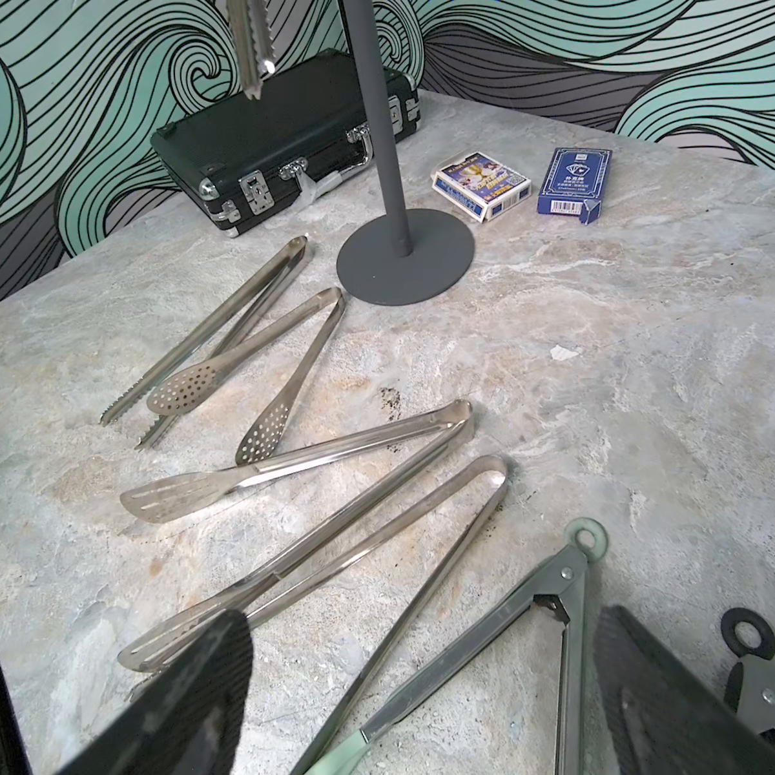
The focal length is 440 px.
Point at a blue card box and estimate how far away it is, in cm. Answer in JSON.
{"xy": [575, 180], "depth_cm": 46.3}
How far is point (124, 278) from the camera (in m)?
0.518
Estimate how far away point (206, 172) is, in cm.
49.4
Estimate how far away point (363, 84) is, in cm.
33.4
